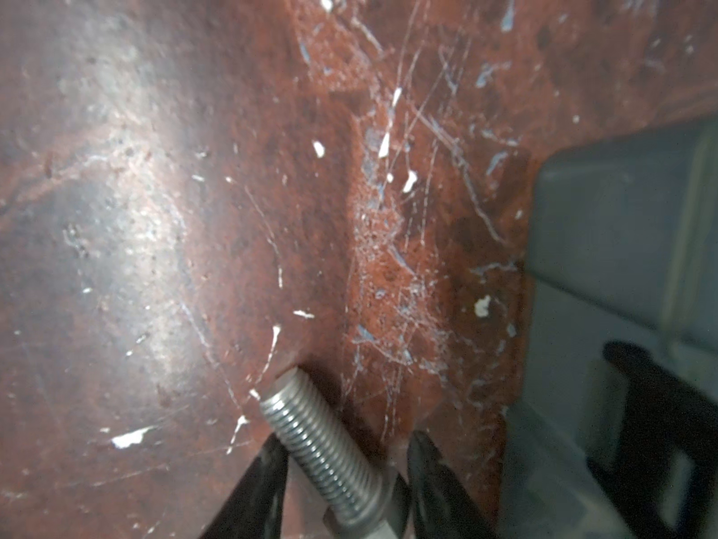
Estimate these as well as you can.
Query: From the jaws, how far left or right is the silver hex-head threaded metal screw, in cm? Tell me briefly.
Result: 0.7 cm to the right or so.
Query: Gripper-frame vertical error to the silver hex-head threaded metal screw, in cm? Tell me briefly.
Result: Around 0.4 cm down, I think.
